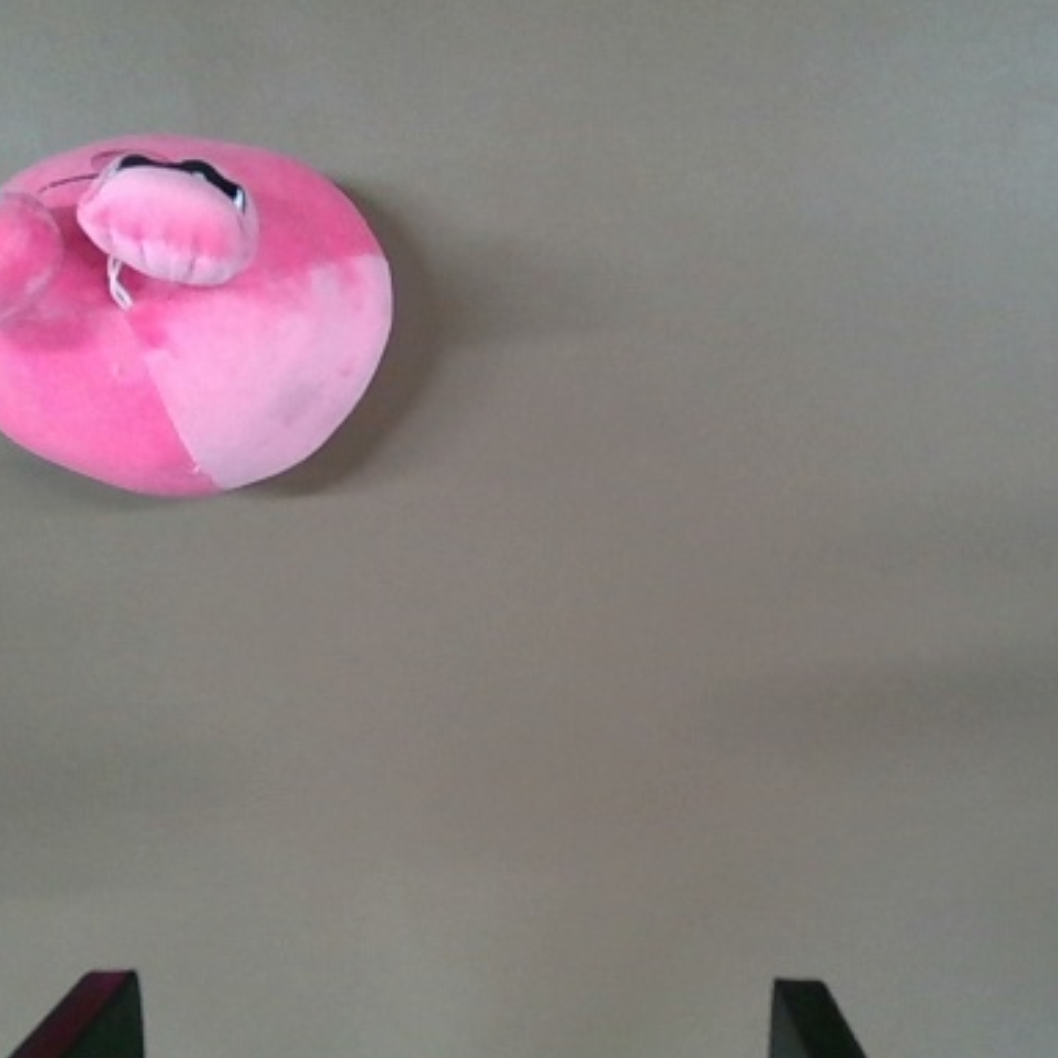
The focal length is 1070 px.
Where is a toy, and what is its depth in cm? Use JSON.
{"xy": [161, 307], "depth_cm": 38.8}
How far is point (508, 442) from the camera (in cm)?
55.0
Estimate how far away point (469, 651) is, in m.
0.584
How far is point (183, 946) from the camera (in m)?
0.641
